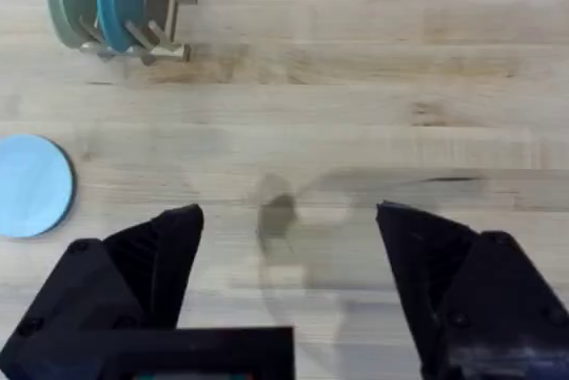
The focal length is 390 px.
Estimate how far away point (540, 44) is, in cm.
42.1
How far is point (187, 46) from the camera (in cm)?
42.7
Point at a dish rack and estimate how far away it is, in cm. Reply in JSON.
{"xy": [145, 38], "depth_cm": 40.0}
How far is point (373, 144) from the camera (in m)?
0.423
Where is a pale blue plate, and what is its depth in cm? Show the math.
Location: (22, 185)
Endpoints: (23, 135), (23, 238)
Apparent span = 238 - 135 = 103 px
True span: about 11.4 cm
Distance = focal length * true span / apparent span = 390 * 11.4 / 103 = 43.2 cm
